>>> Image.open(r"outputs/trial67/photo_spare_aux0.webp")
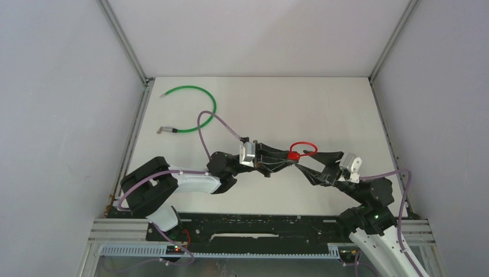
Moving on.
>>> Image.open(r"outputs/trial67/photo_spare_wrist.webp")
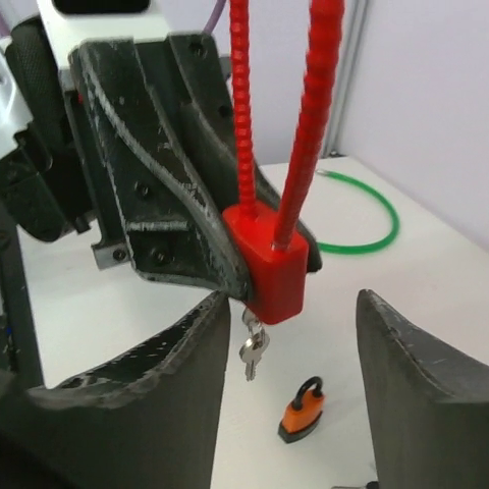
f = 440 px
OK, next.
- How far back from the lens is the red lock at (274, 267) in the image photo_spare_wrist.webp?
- 5.3 inches.
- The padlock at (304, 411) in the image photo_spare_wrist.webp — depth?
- 16.2 inches.
